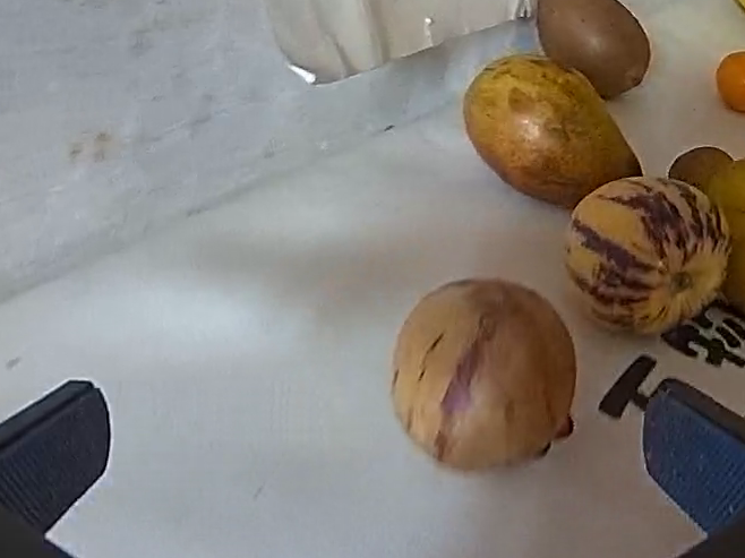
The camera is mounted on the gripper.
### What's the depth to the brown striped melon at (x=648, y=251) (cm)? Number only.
24.0

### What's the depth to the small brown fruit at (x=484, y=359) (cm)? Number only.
19.7

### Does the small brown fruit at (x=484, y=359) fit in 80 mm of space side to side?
Yes.

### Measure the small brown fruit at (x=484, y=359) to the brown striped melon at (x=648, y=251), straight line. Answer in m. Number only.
0.073

